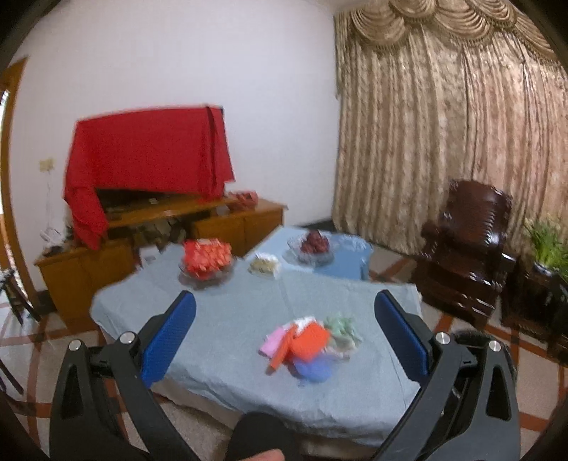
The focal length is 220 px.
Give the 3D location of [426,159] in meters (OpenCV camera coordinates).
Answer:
(1.559, -0.821, 1.971)

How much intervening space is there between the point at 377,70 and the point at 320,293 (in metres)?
2.81

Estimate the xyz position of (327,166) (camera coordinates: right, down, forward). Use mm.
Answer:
(547, -896, 2811)

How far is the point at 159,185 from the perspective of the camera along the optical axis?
1315mm

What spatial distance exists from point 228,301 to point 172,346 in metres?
0.75

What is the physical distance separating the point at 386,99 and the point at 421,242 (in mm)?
1795

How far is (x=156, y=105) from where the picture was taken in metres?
1.31

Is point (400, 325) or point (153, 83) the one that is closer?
point (400, 325)

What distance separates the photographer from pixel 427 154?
6.385ft

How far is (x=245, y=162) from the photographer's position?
6.667 feet

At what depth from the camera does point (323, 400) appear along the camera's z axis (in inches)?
16.05

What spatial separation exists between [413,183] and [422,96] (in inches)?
41.84

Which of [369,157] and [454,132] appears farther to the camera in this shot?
[369,157]

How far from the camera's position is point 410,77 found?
1.77 metres

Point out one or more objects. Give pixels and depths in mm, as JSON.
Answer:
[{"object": "lighter blue cloth", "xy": [350, 261], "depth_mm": 1128}, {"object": "small box", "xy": [264, 264], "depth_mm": 960}, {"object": "low table", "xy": [228, 329], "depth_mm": 650}]

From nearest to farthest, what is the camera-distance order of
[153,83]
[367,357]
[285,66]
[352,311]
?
1. [367,357]
2. [352,311]
3. [153,83]
4. [285,66]

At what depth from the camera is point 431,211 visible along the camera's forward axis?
2052 mm

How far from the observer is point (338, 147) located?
2.84 metres
